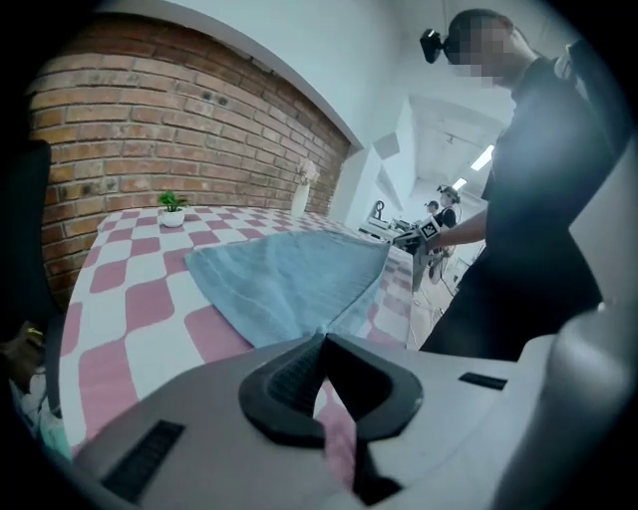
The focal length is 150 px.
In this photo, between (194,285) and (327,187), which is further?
(327,187)

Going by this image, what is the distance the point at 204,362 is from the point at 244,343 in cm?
4.9

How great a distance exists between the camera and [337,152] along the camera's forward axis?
108.0 centimetres

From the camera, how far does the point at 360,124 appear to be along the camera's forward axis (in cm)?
89.0

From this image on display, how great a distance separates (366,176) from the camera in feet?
4.119

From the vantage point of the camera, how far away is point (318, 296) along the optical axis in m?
0.254

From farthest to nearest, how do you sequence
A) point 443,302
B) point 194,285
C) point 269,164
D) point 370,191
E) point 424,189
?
point 424,189 > point 443,302 > point 370,191 > point 269,164 > point 194,285

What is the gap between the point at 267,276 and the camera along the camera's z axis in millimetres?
241

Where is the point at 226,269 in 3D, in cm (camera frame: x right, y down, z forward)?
(-16.2, 1.9, 23.0)

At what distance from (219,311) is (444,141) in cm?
430.0

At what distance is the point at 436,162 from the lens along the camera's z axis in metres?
3.269

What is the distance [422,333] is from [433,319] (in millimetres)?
484

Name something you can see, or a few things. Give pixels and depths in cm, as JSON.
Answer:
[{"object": "cloth", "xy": [289, 274], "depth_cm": 28.0}]

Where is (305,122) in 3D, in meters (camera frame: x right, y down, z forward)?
(-0.101, -0.808, 0.709)

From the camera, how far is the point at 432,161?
10.915ft

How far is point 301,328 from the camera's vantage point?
0.187m

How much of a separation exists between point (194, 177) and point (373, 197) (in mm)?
2329

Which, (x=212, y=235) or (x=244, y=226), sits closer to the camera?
(x=212, y=235)
